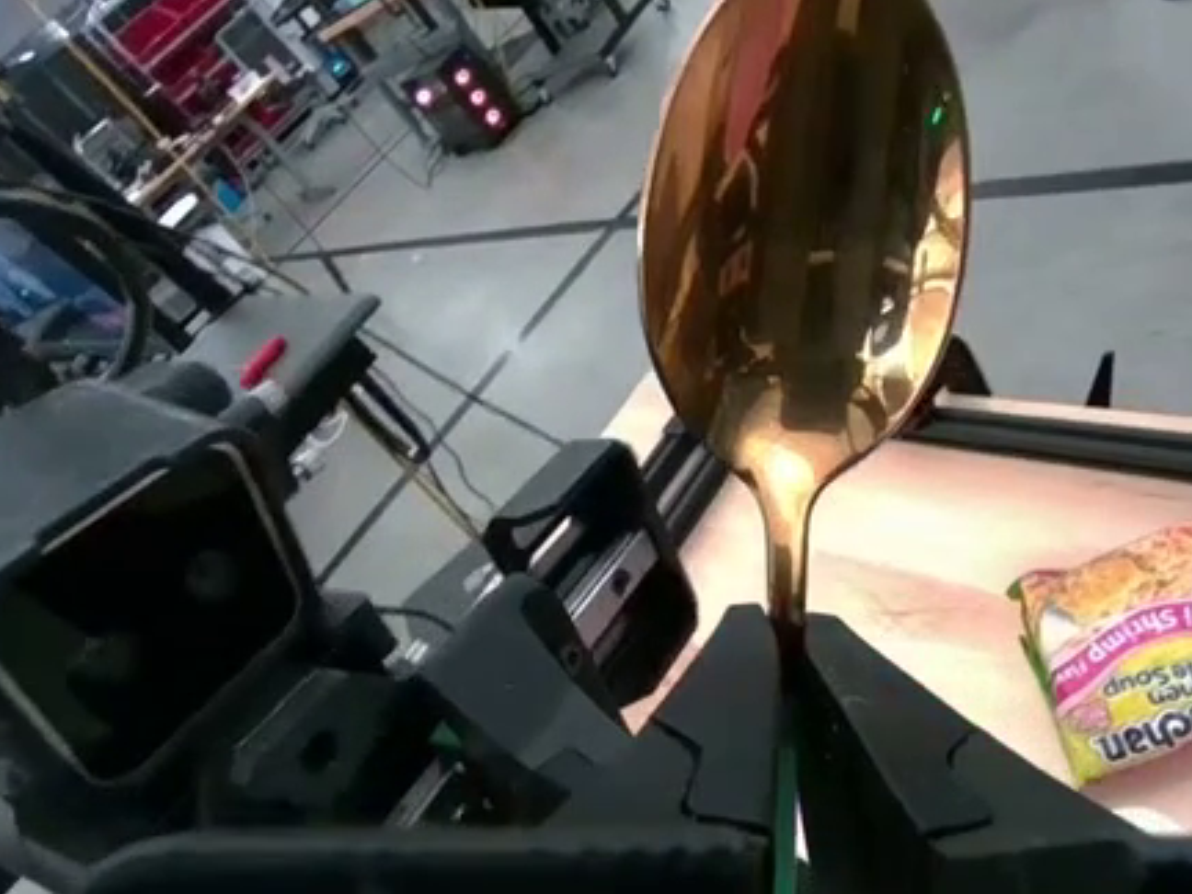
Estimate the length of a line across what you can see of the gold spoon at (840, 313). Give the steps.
Real size ≈ 3.6 cm
Edges: (641, 313), (953, 313)
Size in pixels = 953 − 641 = 312 px
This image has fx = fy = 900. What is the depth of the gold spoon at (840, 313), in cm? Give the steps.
Depth = focal length × real size ÷ size in pixels = 900 × 3.6 ÷ 312 = 10.4 cm
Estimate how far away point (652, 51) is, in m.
4.44
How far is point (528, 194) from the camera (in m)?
4.06
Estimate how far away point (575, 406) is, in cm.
268.0
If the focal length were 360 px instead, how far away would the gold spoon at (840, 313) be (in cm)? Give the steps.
Depth = focal length × real size ÷ size in pixels = 360 × 3.6 ÷ 312 = 4.2 cm
